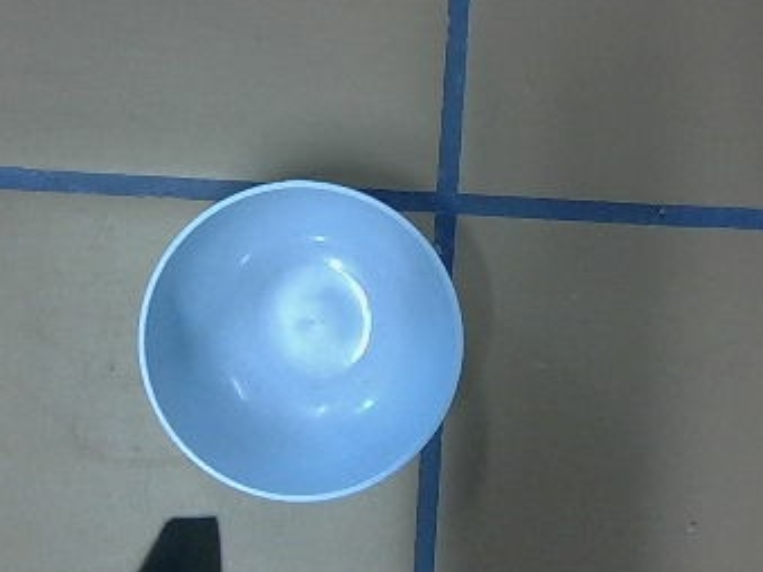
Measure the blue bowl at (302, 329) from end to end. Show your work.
Real size ≈ 13.8 cm
Edges: (140, 341), (462, 341)
Size in the image = 462 − 140 = 322 px
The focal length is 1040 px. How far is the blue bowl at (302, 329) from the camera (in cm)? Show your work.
Depth = focal length × real size ÷ size in the image = 1040 × 13.8 ÷ 322 = 44.6 cm
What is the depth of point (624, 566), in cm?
50.2
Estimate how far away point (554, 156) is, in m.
0.493
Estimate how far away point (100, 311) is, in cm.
49.7
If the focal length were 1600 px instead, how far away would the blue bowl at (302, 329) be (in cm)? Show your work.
Depth = focal length × real size ÷ size in the image = 1600 × 13.8 ÷ 322 = 68.6 cm
